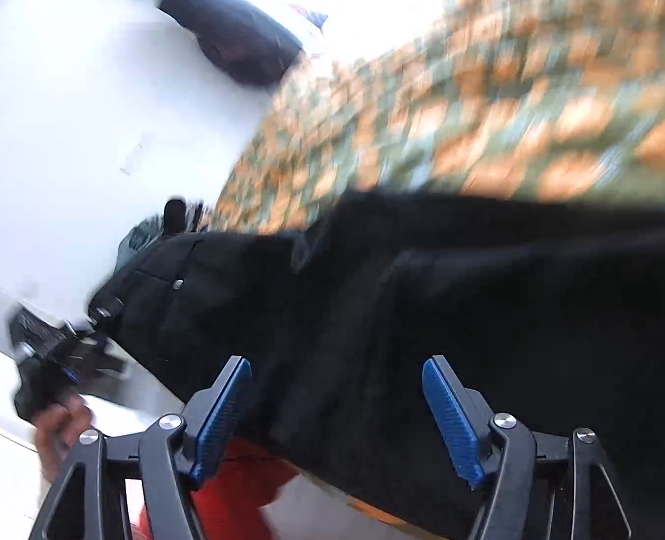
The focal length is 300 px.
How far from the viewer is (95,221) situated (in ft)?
4.793

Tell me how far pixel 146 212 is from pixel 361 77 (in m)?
1.744

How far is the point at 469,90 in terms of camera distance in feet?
0.866

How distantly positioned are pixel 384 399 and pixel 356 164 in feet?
0.880

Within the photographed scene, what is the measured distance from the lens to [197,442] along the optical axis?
6.3 cm

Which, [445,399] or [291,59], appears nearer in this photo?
[445,399]

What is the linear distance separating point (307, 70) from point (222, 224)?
2.281 ft

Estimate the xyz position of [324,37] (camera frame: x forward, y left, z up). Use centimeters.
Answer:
(117.0, 4.1, 114.5)

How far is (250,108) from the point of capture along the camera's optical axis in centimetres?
224.3

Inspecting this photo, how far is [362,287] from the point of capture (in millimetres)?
218

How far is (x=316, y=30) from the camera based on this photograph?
229.9 centimetres

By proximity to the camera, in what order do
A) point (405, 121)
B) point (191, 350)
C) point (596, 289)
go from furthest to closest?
1. point (405, 121)
2. point (191, 350)
3. point (596, 289)

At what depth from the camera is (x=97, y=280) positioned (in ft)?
4.774

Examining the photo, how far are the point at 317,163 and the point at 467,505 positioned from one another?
437mm

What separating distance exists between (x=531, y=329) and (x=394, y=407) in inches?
3.40

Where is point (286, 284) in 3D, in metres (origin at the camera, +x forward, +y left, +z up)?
(0.275, 0.041, -0.013)

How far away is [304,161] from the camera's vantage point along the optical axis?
1.558ft

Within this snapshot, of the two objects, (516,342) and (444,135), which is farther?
(444,135)

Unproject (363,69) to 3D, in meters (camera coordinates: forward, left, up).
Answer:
(0.513, -0.060, 0.406)

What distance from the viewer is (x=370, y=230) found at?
0.239 meters

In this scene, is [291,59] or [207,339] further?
[291,59]

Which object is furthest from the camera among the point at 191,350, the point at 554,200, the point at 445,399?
the point at 191,350

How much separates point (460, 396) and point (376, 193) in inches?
7.82
